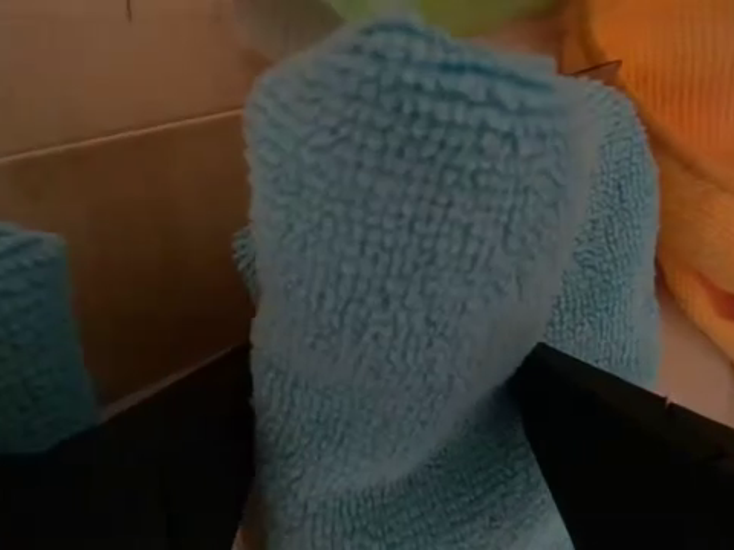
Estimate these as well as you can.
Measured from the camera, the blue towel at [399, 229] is 69 mm away.
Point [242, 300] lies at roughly 101 mm from the camera.
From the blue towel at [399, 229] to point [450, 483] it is 52 mm.
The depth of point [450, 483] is 92 mm.
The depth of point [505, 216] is 73 mm.
